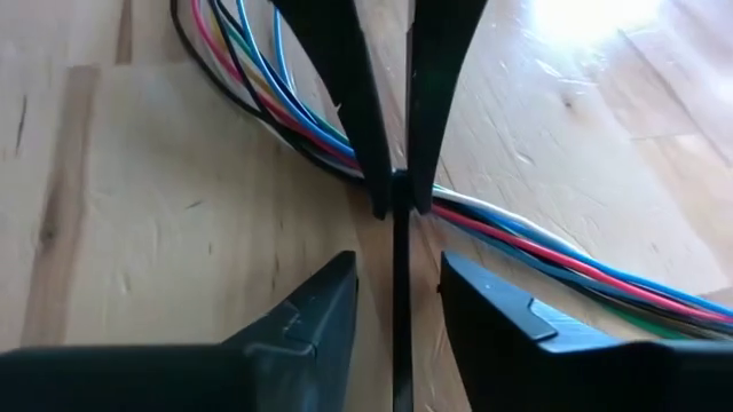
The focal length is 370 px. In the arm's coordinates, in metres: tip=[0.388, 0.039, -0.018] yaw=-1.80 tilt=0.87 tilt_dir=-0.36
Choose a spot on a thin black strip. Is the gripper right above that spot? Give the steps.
Thin black strip: at (400, 299)
Spot straight below the gripper: (398, 276)
Gap right in the picture ≈ 0.001 m
Gap up in the picture ≈ -0.007 m
Picture right, in the arm's axes = (cos(yaw), sin(yaw)) = (cos(-1.80), sin(-1.80)) = (-0.227, -0.974)
Picture up, in the arm's axes = (-sin(yaw), cos(yaw)) = (0.974, -0.227)
Move = gap right × picture right + gap up × picture up = 0.001 × (-0.227, -0.974) + (-0.007) × (0.974, -0.227) = (-0.007, 0.001) m
Target = tip + move = (0.388, 0.039) + (-0.007, 0.001) = (0.381, 0.040) m
Distance to move = √((-0.007)² + 0.001²) = 0.007 m
Lined up (within 0.02 m)? 0.007 < 0.02, so yes
